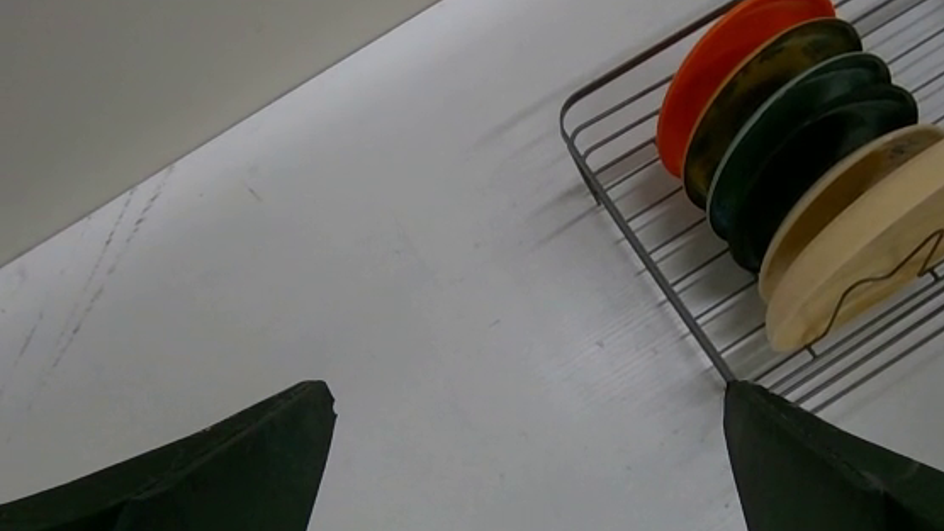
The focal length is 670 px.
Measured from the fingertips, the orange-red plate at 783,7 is 0.373 m away.
